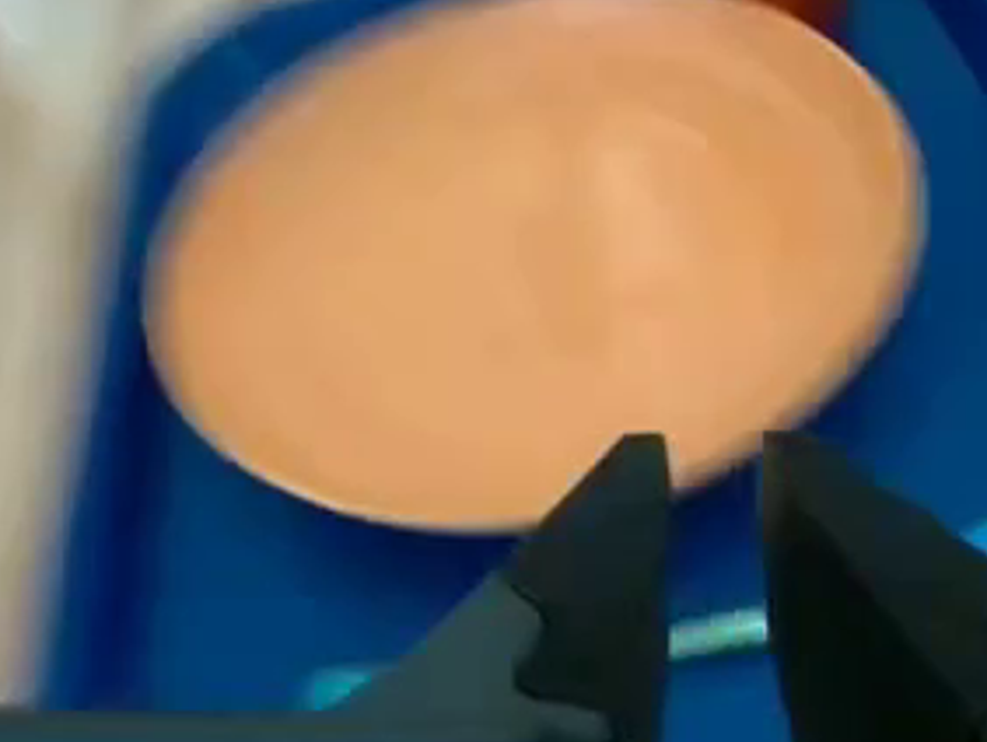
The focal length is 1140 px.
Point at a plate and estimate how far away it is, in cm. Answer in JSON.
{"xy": [544, 229], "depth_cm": 39.6}
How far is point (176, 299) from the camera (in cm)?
33.8
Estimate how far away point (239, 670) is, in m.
0.307
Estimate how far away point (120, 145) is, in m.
0.479
